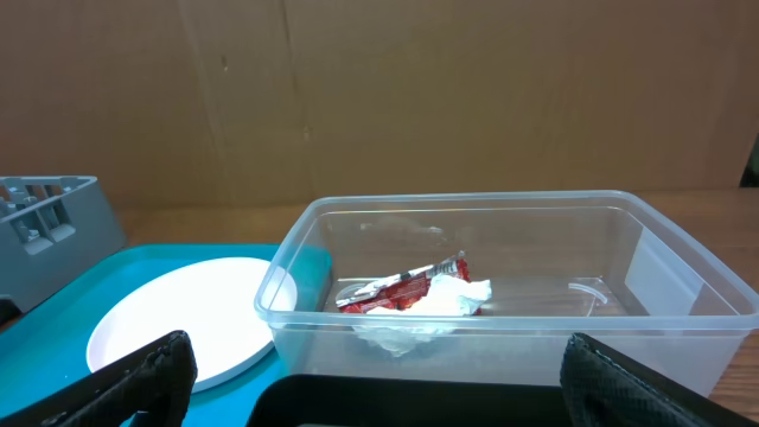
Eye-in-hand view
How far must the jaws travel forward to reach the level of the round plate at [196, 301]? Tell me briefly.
Around 26.0 centimetres forward.
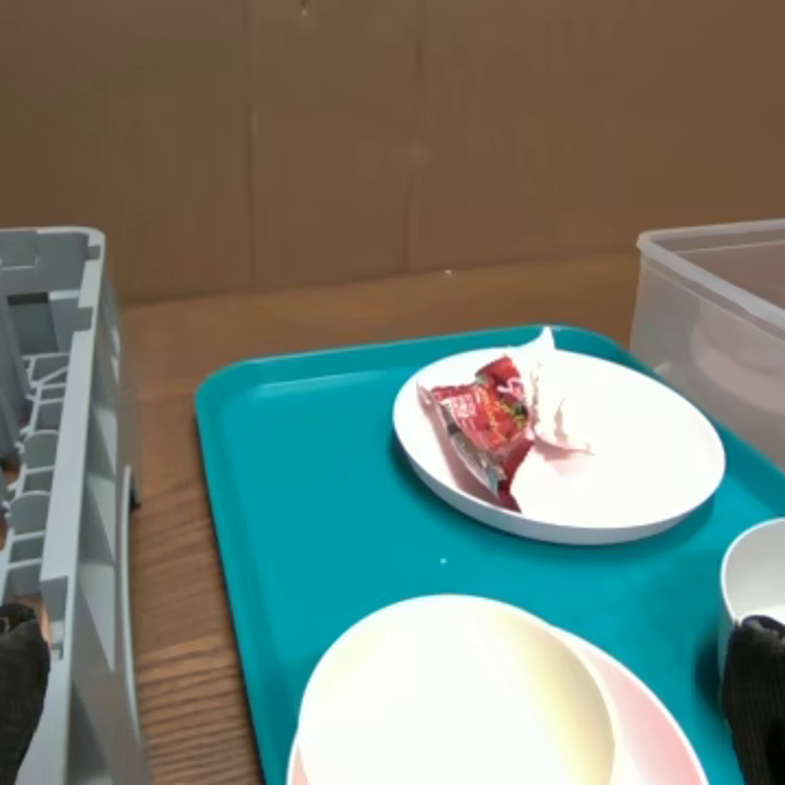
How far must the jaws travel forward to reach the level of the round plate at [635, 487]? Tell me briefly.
Around 25.2 centimetres forward.
